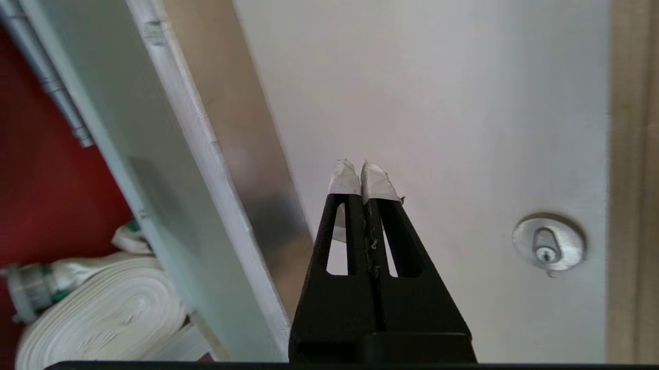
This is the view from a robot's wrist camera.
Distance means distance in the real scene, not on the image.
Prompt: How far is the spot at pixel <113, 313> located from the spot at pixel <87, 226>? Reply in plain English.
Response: Straight line: 19.0 centimeters.

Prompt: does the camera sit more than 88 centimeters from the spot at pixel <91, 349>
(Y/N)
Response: N

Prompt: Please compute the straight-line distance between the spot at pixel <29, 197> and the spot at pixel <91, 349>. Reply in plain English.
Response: Approximately 30.1 centimeters.

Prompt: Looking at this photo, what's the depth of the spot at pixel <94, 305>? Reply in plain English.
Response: Maybe 59.6 centimeters.

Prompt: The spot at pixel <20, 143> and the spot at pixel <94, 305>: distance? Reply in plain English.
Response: 32.2 centimeters or so.

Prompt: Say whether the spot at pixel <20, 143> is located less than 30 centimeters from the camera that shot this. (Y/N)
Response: N

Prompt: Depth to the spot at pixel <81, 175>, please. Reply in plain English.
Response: I'd estimate 66.5 centimeters.

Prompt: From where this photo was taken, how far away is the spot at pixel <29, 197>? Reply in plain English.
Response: The camera is 61.0 centimeters from the spot at pixel <29, 197>.

